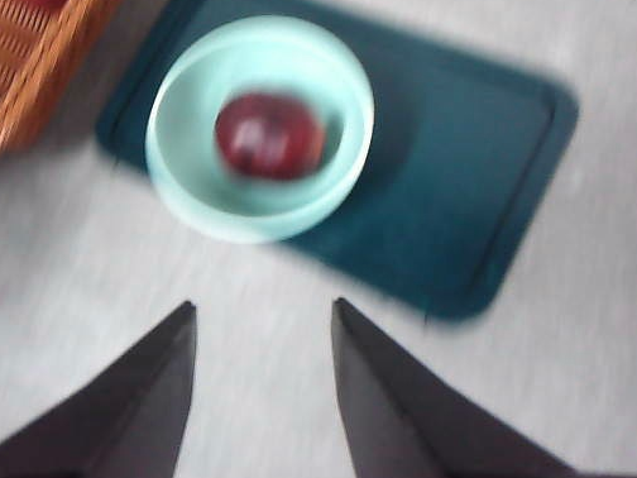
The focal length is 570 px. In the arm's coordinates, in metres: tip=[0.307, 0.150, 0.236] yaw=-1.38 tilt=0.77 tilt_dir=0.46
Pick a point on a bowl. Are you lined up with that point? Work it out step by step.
Bowl: pixel (178, 165)
Spot straight below the gripper: (352, 367)
Gap right in the picture: about -0.089 m
Gap up in the picture: about 0.106 m
Picture right, in the arm's axes = (cos(yaw), sin(yaw)) = (cos(-1.38), sin(-1.38)) = (0.190, -0.982)
Picture up, in the arm's axes = (-sin(yaw), cos(yaw)) = (0.982, 0.190)
Move = gap right * picture right + gap up * picture up = -0.089 * (0.190, -0.982) + 0.106 * (0.982, 0.190) = (0.087, 0.108) m
New position = tip + move = (0.307, 0.150) + (0.087, 0.108) = (0.394, 0.258) m
Length of the move = sqrt(0.087^2 + 0.108^2) = 0.139 m
Lined up (within 0.02 m)? 0.139 >= 0.02, so no
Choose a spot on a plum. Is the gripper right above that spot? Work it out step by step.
Plum: pixel (269, 135)
Spot straight below the gripper: (352, 367)
Gap right in the picture: about -0.032 m
Gap up in the picture: about 0.110 m
Picture right, in the arm's axes = (cos(yaw), sin(yaw)) = (cos(-1.38), sin(-1.38)) = (0.190, -0.982)
Picture up, in the arm's axes = (-sin(yaw), cos(yaw)) = (0.982, 0.190)
Move = gap right * picture right + gap up * picture up = -0.032 * (0.190, -0.982) + 0.110 * (0.982, 0.190) = (0.102, 0.052) m
New position = tip + move = (0.307, 0.150) + (0.102, 0.052) = (0.409, 0.202) m
Length of the move = sqrt(0.102^2 + 0.052^2) = 0.114 m
Lined up (within 0.02 m)? 0.114 >= 0.02, so no
